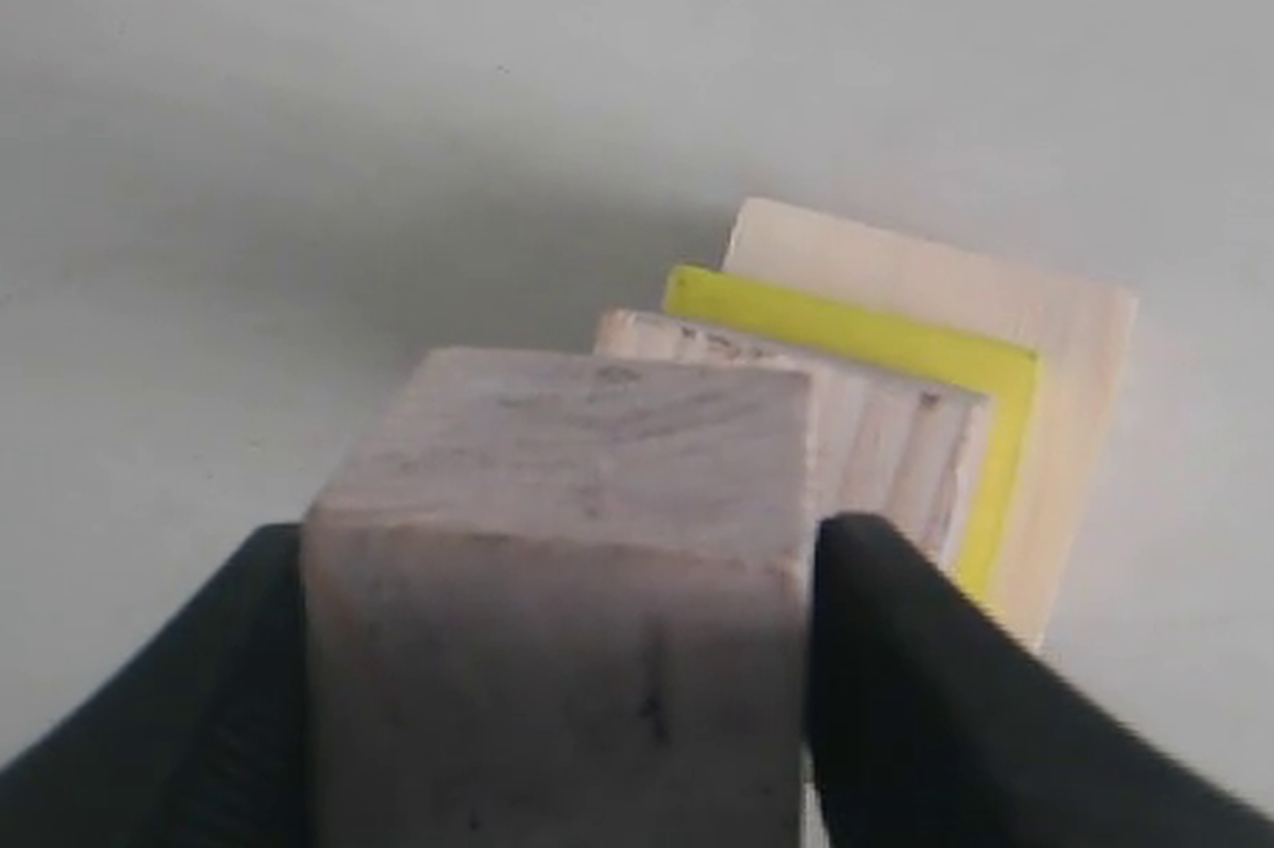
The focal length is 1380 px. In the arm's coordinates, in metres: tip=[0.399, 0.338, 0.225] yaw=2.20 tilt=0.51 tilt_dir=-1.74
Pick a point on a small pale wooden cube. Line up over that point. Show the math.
Small pale wooden cube: at (561, 552)
Where the gripper would land: (571, 628)
Error right in the image ≈ 0.006 m
Error up in the image ≈ 0.012 m
Image right, in the arm's axes = (cos(yaw), sin(yaw)) = (cos(2.20), sin(2.20)) = (-0.589, 0.808)
Image up, in the arm's axes = (-sin(yaw), cos(yaw)) = (-0.808, -0.589)
Move = error right × image right + error up × image up = 0.006 × (-0.589, 0.808) + 0.012 × (-0.808, -0.589) = (-0.013, -0.002) m
Goal = tip + move = (0.399, 0.338) + (-0.013, -0.002) = (0.386, 0.336) m
Distance to move = √((-0.013)² + (-0.002)²) = 0.013 m
Lined up before moving (within 0.02 m)? 0.013 < 0.02, so yes
